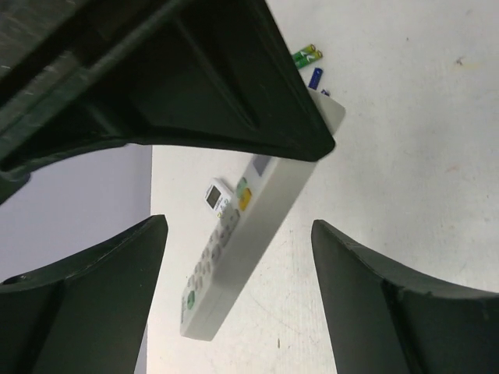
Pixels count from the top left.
**Question:** How far do the fingertips need to slide left or right to match up with the white remote control at (270, 183)? I need it in inches.
**Answer:** right by 0.6 in

**Question:** How far forward until the jaws are level with the white remote control at (270, 183)? I need it in inches.
**Answer:** 0.3 in

